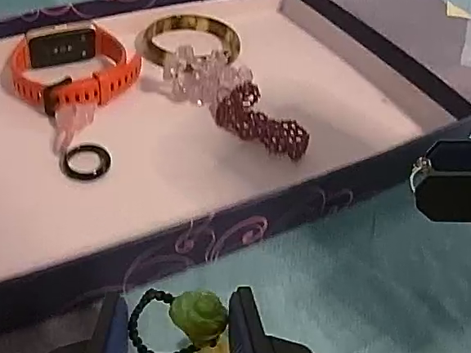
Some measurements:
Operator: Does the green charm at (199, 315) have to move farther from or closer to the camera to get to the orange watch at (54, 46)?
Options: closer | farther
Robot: farther
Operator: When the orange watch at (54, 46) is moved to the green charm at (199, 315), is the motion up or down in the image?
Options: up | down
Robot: down
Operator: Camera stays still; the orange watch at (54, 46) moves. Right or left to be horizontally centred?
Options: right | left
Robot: right
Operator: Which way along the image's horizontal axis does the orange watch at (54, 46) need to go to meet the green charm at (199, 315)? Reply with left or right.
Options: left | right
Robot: right
